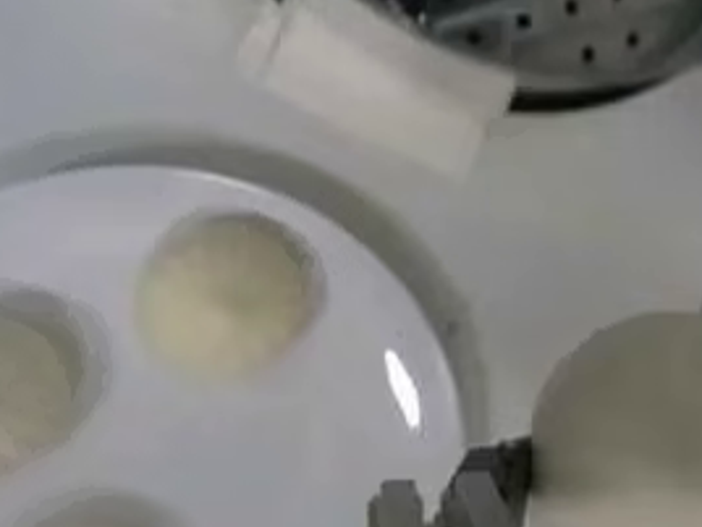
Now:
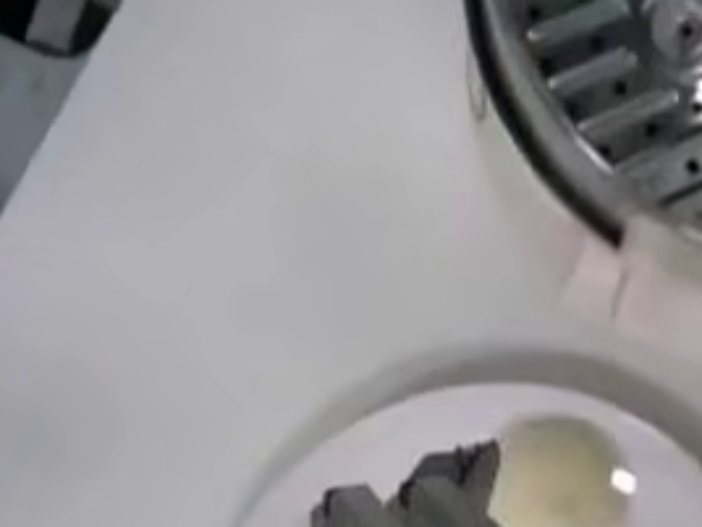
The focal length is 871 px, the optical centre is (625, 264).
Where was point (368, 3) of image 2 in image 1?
out of view
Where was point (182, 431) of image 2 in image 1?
out of view
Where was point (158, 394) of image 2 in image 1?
out of view
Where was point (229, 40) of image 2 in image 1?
out of view
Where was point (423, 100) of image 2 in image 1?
out of view
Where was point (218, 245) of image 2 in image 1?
out of view
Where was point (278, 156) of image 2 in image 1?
out of view
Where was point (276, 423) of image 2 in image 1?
out of view
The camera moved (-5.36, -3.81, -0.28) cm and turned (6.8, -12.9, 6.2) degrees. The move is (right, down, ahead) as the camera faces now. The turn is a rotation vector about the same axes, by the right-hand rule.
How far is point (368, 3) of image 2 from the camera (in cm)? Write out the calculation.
In image 1: out of view, so can't triangulate
Depth by eye ≈ 52.1 cm
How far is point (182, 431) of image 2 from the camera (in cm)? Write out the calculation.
In image 1: out of view, so can't triangulate
Depth by eye ≈ 45.7 cm
